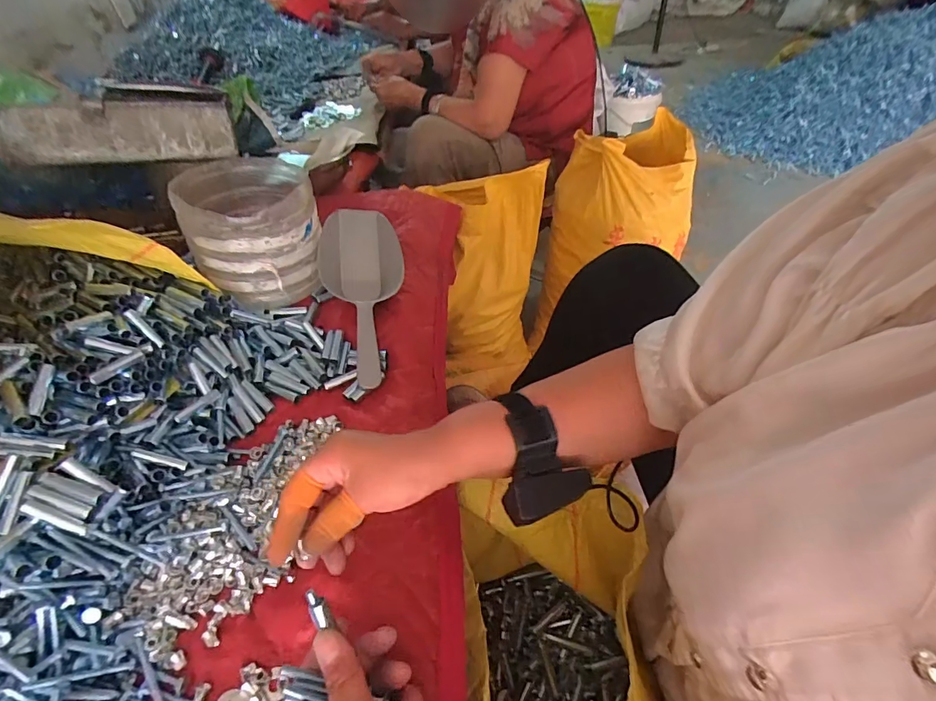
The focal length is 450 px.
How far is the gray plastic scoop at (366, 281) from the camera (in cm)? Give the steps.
Edge pixels: (364, 209), (364, 390)
Actual size ≈ 23.7 cm
Size in pixels = 390 - 209 = 181 px
Distance from the camera = focal length × actual size / size in pixels = 450 × 23.7 / 181 = 58.9 cm
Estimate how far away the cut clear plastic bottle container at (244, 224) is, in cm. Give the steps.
Edge pixels: (177, 222), (320, 222)
Actual size ≈ 18.6 cm
Size in pixels = 320 - 177 = 143 px
Distance from the camera = focal length × actual size / size in pixels = 450 × 18.6 / 143 = 58.5 cm
